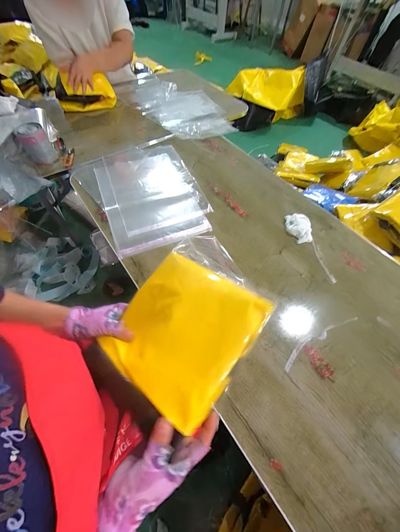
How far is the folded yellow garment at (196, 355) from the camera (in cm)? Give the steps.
Opposite edges: (253, 291), (160, 414)
True size ≈ 23.4 cm
Apparent size = sqrt((253 - 160)^2 + (414 - 291)^2) = 154 px
Focal length ≈ 200 px
Distance = focal length * true size / apparent size = 200 * 23.4 / 154 = 30.4 cm
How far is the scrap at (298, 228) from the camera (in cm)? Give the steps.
Opposite edges: (298, 213), (298, 244)
True size ≈ 8.8 cm
Apparent size = 244 - 213 = 31 px
Distance = focal length * true size / apparent size = 200 * 8.8 / 31 = 56.8 cm
